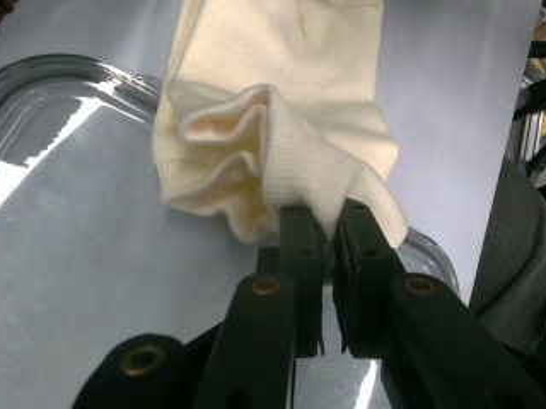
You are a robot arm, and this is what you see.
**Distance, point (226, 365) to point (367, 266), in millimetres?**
35

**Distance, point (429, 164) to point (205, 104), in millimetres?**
120

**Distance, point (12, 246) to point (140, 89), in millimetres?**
66

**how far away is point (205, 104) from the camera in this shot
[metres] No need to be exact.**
0.11

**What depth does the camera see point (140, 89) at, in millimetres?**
136

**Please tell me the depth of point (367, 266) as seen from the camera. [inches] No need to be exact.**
3

